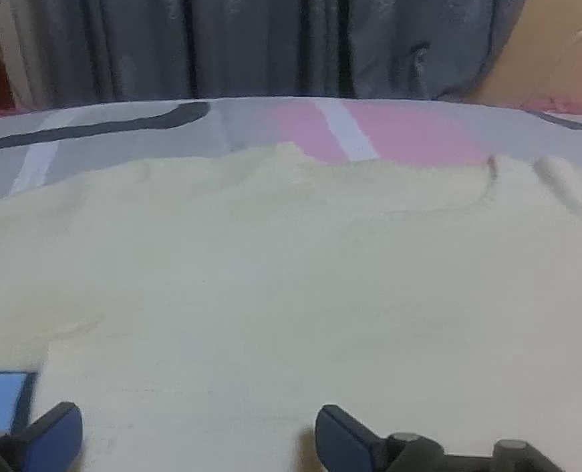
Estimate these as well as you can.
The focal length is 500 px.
A string stretched from pixel (451, 45) to pixel (510, 48) would measure 0.225 meters.
A string stretched from pixel (206, 252) to pixel (349, 253) would measure 0.073 meters.
A string stretched from pixel (423, 234) to pixel (525, 398) would measure 0.112 meters.
Between pixel (349, 253) and pixel (525, 398), the more distant from the lens is pixel (349, 253).
